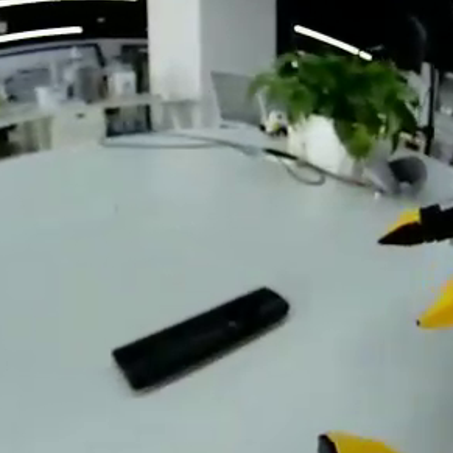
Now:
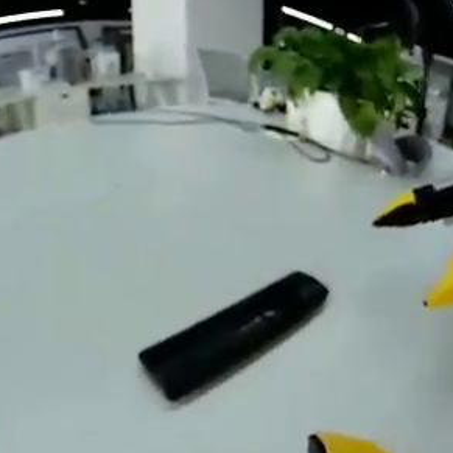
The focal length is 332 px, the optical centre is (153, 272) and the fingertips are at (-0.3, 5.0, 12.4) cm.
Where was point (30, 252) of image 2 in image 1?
[35, 265]
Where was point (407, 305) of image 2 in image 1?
[394, 325]
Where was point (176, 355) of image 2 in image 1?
[144, 356]
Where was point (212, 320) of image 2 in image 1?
[183, 325]
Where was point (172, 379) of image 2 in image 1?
[137, 375]
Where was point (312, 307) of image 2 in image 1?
[271, 321]
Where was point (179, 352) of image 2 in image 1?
[147, 353]
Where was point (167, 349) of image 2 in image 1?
[137, 349]
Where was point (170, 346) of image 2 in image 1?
[140, 346]
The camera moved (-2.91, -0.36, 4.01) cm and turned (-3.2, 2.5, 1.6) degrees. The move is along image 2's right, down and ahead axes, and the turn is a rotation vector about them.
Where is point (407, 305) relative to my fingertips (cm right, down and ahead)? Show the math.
Same point in image 1: (394, 325)
Lens distortion: too large to triangulate
Depth by eye ≈ 22.6 cm
Right of the camera ≈ 22.1 cm
Down from the camera ≈ 2.9 cm
Offset = (right, down, depth) - fingertips = (22.1, 2.9, 22.6) - (-0.3, 5.0, 12.4) = (22.4, -2.1, 10.2) cm
If I closed now, would that point be between the fingertips? no
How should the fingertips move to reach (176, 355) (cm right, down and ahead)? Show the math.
Same point in image 1: (144, 356)
Lens distortion: small
With the camera's turn undone = (144, 356) rotated by (3.2, -2.5, -1.6) degrees = (132, 337)
Disparity in x = 132 - 176 = -44 px
Pixels from centre = 132 - 153 = -21 px
Depth = (focal length × move right - pixels from centre × move ahead) / disparity = (332 × (-2.91) - (-21) × 4.01) / (-44) = (-966.12 - (-84.21)) / (-44) = -881.91 / (-44) = 20.0 cm
Right of the camera = (x - centre x) × depth / focal length = (176 - 153) × 20.0 / 332 = 1.4 cm
Down from the camera = (y - centre y) × depth / focal length = (355 - 272) × 20.0 / 332 = 5.0 cm
Offset = (right, down, depth) - fingertips = (1.4, 5.0, 20.0) - (-0.3, 5.0, 12.4) = (1.7, 0.0, 7.6) cm
If I closed now, would that point be between the fingertips? no
